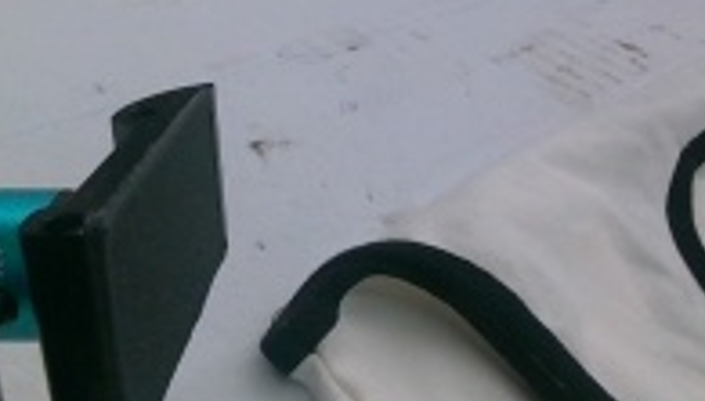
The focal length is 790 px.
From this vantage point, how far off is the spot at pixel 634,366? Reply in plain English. It's roughly 19.4 centimeters from the lens.
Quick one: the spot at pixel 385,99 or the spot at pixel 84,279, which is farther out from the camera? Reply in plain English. The spot at pixel 385,99 is further away.
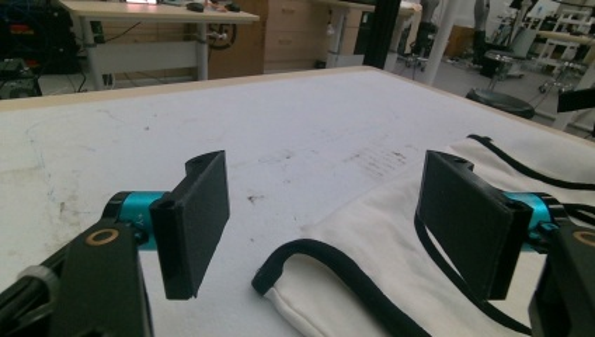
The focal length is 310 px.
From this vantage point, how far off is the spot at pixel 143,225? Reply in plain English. It's roughly 7.7 centimeters from the lens.
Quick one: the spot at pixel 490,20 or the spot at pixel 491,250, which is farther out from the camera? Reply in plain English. The spot at pixel 490,20 is further away.
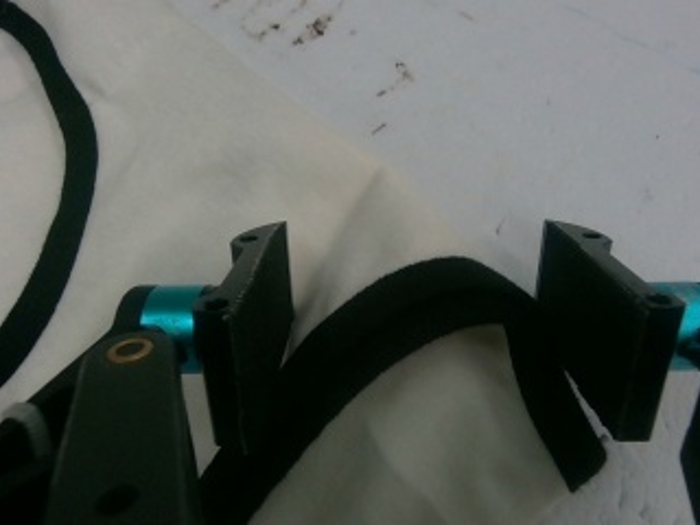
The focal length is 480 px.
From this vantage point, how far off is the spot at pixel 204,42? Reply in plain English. It's roughly 14.7 centimeters from the lens.
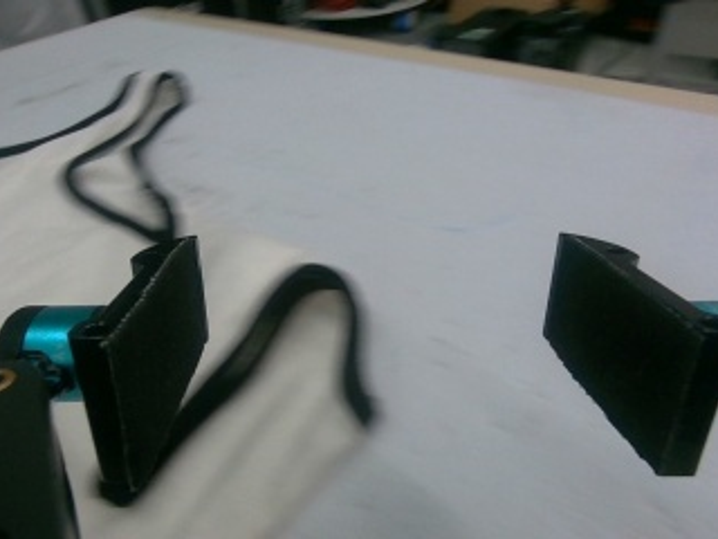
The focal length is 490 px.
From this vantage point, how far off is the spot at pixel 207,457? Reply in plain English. It's roughly 15.6 centimeters from the lens.
